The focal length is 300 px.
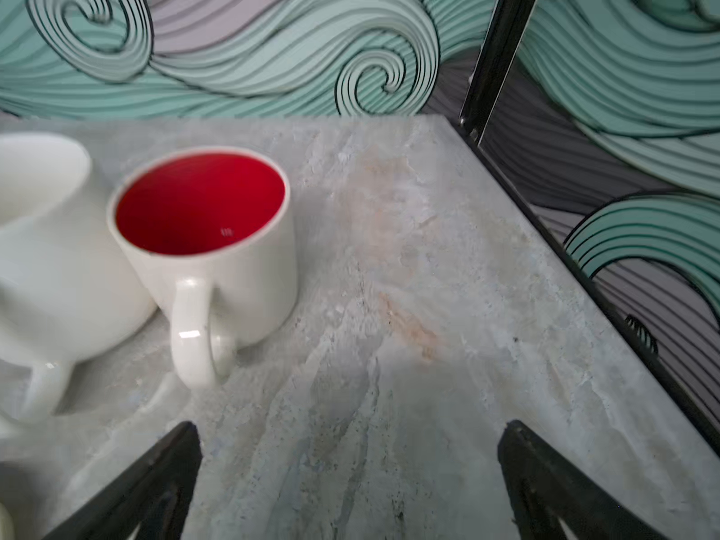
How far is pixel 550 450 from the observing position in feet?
0.275

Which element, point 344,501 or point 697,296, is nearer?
point 344,501

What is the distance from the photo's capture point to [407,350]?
0.665 feet

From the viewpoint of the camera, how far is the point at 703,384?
260 mm

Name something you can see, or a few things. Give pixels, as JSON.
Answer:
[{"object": "red-lined mug", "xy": [207, 243]}]

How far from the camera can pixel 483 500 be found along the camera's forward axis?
15.7 centimetres

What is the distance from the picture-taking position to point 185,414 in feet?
0.520

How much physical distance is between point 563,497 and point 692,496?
0.592ft

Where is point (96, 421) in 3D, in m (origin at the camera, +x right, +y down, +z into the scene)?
(-0.137, 0.073, 0.150)

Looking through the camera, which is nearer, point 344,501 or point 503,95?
point 344,501

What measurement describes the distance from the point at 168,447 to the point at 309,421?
0.319 ft

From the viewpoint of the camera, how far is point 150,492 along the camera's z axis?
0.071m

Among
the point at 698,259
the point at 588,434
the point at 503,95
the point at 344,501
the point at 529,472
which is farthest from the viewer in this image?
the point at 503,95

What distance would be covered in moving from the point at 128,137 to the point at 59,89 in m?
0.130

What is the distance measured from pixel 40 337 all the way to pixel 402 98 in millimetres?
467

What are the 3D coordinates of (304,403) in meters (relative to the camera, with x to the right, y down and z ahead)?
(-0.032, 0.071, 0.172)

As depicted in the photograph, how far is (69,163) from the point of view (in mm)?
159

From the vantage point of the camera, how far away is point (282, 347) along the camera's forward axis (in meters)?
0.190
